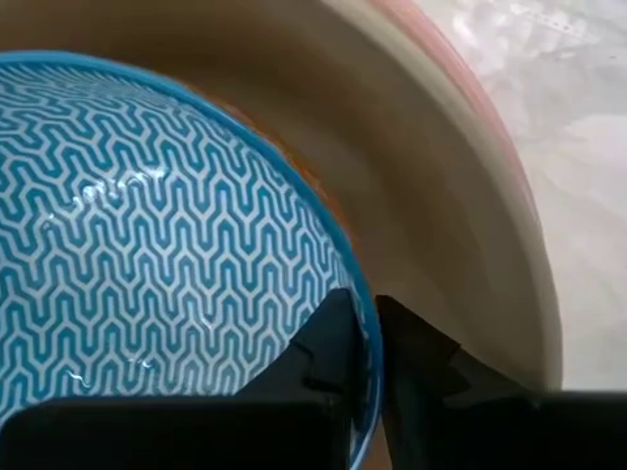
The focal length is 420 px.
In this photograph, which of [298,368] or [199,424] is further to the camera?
[298,368]

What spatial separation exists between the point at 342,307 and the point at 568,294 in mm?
134

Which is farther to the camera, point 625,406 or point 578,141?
point 578,141

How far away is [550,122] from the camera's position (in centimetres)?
16.3

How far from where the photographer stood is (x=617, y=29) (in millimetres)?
154

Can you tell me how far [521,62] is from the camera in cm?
15.9

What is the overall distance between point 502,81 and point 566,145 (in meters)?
0.036

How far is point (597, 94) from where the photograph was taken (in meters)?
0.159

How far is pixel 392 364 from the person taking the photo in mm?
83

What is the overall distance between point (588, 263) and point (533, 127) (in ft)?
0.203

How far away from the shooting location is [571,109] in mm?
161

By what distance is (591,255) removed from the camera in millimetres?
173

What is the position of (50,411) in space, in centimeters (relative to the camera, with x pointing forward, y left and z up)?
(3.5, 2.2, -1.5)

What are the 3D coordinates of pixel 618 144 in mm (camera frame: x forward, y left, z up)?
(163, -120, 36)

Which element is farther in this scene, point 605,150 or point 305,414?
point 605,150

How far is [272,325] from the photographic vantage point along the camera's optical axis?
12.2 centimetres

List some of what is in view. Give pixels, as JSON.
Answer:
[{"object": "pink bowl", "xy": [497, 144]}, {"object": "beige bowl", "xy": [426, 196]}, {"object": "blue patterned bowl", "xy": [126, 261]}]

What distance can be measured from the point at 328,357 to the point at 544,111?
0.144m
